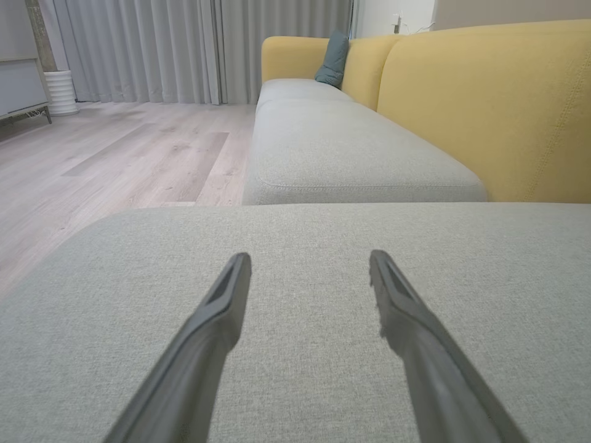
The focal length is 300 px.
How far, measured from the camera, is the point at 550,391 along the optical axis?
19.5cm

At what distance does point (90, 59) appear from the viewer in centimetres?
329.1

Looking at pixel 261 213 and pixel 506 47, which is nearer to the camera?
pixel 261 213

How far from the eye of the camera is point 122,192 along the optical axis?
1.37 metres

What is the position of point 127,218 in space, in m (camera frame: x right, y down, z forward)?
(-0.242, -0.005, 0.441)

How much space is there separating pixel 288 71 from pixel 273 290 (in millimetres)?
2706

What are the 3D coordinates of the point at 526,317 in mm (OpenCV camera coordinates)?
(204, 85, 249)

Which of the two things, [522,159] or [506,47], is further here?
[506,47]

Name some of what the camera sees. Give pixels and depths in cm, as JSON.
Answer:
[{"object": "wide grey cushion", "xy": [530, 307], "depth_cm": 25.9}, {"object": "wooden floor", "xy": [69, 172], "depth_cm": 156.6}, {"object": "teal pillow", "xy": [333, 58], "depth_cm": 227.7}]

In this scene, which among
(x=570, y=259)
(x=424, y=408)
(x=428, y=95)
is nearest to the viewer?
(x=424, y=408)

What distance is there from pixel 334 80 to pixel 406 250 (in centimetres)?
224.2

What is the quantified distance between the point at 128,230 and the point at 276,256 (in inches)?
8.31

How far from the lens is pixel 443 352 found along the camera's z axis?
0.06 meters

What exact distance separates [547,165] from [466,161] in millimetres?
225

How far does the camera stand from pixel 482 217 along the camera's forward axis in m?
0.42

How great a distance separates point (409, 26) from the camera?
1896 mm

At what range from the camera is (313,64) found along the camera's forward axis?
2.56 meters

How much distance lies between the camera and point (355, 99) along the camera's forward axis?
6.259ft
